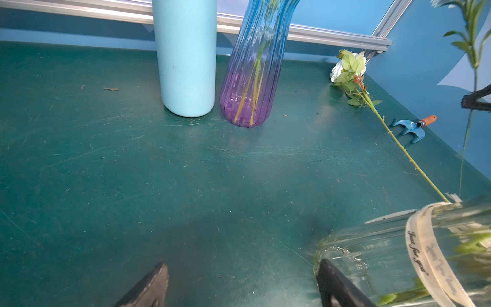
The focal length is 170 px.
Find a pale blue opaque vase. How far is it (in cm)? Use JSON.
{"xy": [185, 19], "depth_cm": 20.6}
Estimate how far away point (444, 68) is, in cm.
48.3
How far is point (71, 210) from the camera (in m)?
0.197
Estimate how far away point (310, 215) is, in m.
0.261
